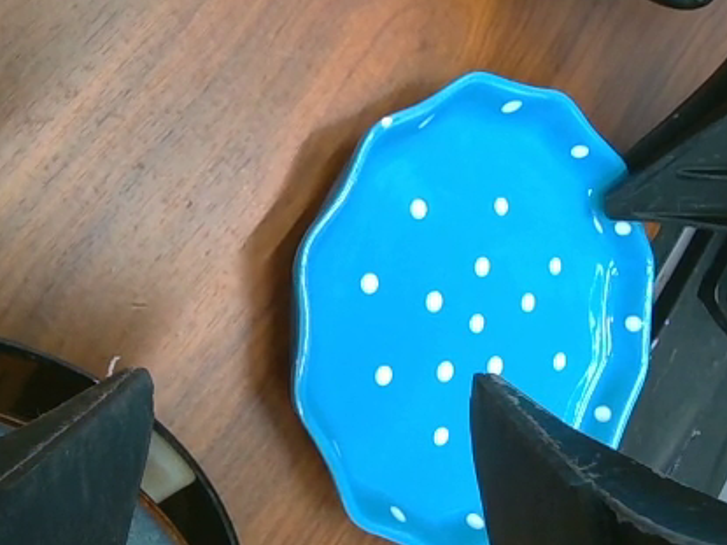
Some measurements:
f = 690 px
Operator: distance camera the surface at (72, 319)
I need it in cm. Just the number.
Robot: 21.1
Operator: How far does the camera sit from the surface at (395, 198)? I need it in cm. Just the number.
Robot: 26.3
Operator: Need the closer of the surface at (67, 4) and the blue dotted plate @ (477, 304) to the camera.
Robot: surface at (67, 4)
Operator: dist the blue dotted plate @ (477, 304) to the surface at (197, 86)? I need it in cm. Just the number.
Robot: 14.3
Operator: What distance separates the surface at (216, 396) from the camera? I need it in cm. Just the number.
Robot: 23.9
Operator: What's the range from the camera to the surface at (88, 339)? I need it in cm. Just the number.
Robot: 21.4
